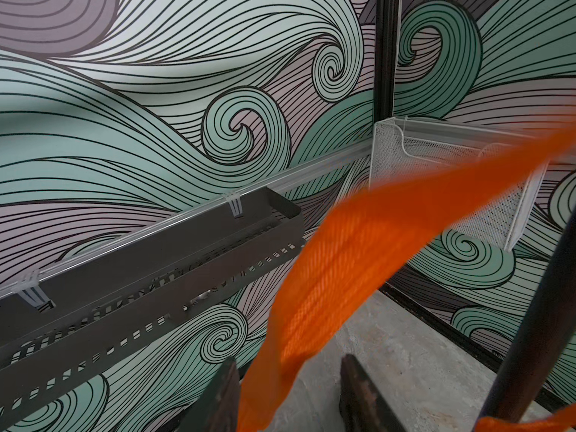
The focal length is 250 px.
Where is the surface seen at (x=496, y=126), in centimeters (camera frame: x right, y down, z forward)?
(34.9, -13.9, 42.3)

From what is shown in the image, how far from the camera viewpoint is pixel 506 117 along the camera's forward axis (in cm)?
40.9

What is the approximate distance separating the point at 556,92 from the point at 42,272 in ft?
2.412

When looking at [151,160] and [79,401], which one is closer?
[151,160]

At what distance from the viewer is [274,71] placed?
430 millimetres

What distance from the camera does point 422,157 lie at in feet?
1.493

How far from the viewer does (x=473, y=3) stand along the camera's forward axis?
1.290 ft

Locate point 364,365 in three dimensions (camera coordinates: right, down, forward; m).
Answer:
(0.170, 0.311, 0.559)

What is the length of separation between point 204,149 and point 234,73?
0.119 m

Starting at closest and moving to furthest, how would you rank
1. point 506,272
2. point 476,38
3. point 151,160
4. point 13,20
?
point 13,20
point 151,160
point 476,38
point 506,272

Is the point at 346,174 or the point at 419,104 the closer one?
the point at 419,104

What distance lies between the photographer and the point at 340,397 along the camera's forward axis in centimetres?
51.3

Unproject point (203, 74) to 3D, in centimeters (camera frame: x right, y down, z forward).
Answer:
(-12.4, -19.5, 37.6)

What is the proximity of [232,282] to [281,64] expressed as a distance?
1.123 feet

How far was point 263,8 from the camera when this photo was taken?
0.389m

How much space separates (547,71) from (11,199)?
2.361ft

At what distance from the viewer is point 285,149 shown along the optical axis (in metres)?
0.492

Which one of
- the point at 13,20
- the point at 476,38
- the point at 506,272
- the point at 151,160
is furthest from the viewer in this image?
the point at 506,272

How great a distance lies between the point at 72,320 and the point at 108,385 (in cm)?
19.3

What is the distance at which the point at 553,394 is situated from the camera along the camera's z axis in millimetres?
502

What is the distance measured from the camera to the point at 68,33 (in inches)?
11.36

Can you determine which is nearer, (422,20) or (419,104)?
(422,20)

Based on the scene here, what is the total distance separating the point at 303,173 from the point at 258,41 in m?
0.215
